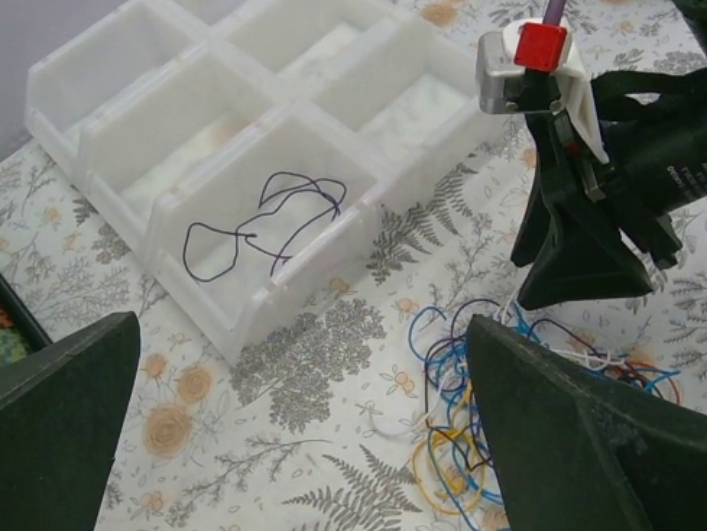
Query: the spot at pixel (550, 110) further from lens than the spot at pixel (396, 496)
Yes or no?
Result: No.
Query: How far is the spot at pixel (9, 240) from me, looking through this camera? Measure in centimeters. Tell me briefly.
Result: About 53.3 cm from the camera.
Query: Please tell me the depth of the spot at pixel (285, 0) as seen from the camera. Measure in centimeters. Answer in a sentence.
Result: Its depth is about 54.6 cm.
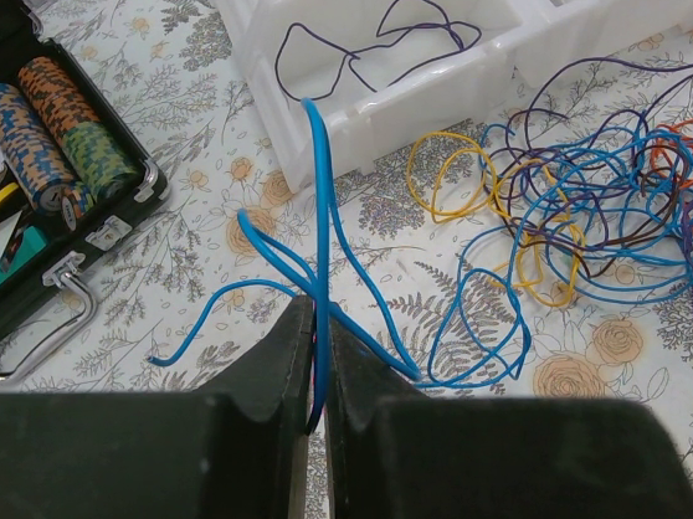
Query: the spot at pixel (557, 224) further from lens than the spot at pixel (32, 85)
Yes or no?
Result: No.
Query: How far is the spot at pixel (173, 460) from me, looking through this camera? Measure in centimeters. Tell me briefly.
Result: About 3.3 cm from the camera.
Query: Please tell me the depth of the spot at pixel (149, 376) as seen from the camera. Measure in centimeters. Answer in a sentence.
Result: Its depth is about 34.4 cm.
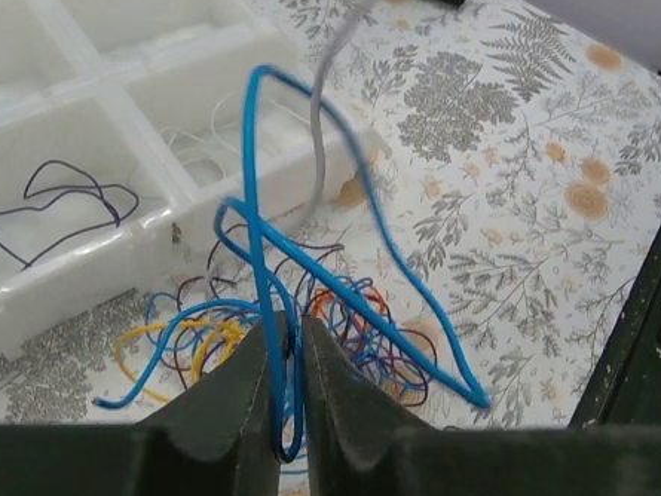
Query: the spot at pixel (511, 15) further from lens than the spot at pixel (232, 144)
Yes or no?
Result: Yes.
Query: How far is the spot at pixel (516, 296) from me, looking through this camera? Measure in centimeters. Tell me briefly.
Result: About 45.2 cm from the camera.
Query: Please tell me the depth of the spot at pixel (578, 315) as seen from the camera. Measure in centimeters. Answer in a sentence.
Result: Its depth is about 45.5 cm.
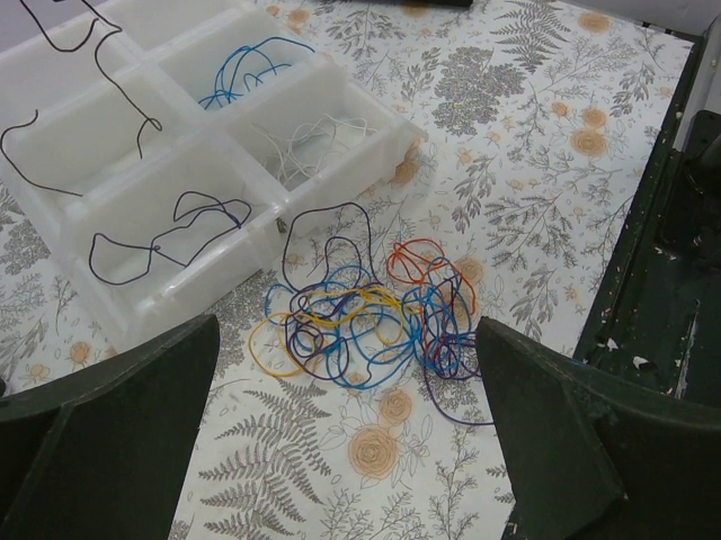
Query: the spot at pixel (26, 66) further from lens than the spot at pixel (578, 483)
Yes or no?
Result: Yes.
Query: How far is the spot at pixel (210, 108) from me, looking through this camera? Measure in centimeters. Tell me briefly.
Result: About 52.2 cm from the camera.
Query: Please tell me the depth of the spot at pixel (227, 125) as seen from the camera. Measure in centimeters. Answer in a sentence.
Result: Its depth is about 41.1 cm.
